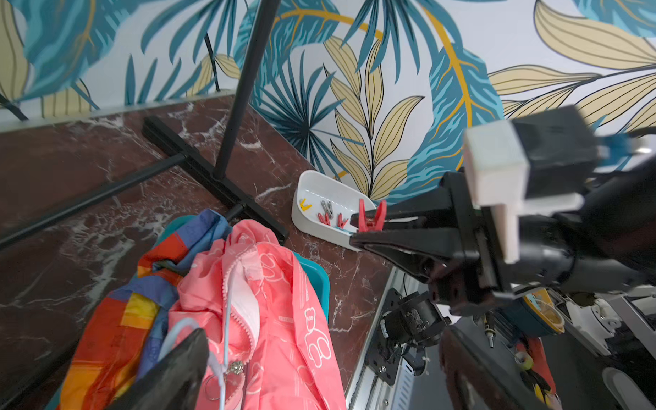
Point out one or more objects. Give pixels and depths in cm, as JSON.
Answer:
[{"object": "white bin", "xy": [315, 184], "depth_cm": 66.9}]

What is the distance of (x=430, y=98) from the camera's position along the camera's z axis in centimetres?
59.2

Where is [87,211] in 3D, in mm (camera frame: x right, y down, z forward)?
(-391, 10, 381)

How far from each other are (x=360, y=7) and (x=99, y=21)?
54.0 cm

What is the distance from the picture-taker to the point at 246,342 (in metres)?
0.250

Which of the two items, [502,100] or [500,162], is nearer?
[500,162]

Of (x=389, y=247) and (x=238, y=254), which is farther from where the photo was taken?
(x=238, y=254)

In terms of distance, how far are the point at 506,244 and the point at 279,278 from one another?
0.838 ft

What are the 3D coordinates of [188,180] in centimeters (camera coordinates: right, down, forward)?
(-30.0, -5.0, 50.9)

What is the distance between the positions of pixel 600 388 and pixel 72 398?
1.454 m

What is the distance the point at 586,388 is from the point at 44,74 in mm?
1656

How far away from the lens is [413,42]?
0.557m

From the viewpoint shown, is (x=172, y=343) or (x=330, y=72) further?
(x=330, y=72)

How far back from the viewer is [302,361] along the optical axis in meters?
0.291

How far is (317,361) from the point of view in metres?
0.292

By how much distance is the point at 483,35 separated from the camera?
1.632 feet

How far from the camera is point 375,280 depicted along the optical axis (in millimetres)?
628

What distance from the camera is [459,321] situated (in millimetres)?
693
